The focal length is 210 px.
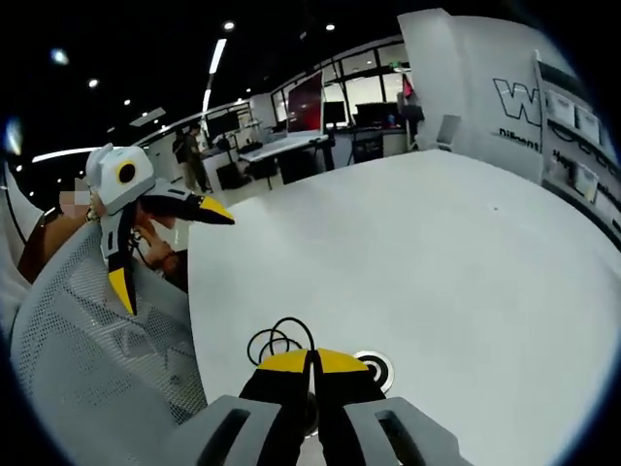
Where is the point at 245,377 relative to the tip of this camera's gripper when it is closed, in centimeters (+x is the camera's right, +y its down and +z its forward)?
(-6.6, 5.8, 3.0)

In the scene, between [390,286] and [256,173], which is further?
[256,173]

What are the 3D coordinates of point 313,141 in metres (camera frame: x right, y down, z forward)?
(0.004, -0.321, 0.563)

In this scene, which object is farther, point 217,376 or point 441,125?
point 441,125

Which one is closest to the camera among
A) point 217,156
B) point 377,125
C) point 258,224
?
point 258,224

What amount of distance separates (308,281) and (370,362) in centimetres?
13.3

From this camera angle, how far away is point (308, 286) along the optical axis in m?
0.242

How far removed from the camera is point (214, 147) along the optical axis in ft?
9.399

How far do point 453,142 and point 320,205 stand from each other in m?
1.900

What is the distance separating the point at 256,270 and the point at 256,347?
0.396 feet

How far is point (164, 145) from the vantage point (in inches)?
125.36

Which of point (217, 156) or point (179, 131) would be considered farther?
point (179, 131)

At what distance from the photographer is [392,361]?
0.149 m

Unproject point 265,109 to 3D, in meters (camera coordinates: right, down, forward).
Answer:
(-1.002, -2.926, 3.557)

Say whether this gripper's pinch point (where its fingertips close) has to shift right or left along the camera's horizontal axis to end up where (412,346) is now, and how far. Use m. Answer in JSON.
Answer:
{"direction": "right", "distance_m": 0.088}

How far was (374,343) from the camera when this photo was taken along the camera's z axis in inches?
6.64

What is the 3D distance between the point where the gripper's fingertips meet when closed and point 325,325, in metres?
0.071

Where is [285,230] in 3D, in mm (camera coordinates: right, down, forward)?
(-47, -29, 359)

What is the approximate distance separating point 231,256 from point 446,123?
7.248 feet

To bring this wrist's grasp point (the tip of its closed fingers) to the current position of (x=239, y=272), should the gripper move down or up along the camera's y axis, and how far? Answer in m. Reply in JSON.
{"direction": "up", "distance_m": 0.026}

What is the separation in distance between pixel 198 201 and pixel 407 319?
0.869 ft

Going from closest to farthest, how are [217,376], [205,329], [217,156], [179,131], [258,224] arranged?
[217,376] < [205,329] < [258,224] < [217,156] < [179,131]

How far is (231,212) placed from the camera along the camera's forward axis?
48.0 centimetres

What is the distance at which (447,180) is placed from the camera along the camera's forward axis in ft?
1.538

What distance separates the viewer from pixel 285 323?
7.96 inches

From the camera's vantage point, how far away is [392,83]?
80.97 inches

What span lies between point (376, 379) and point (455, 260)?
7.75 inches
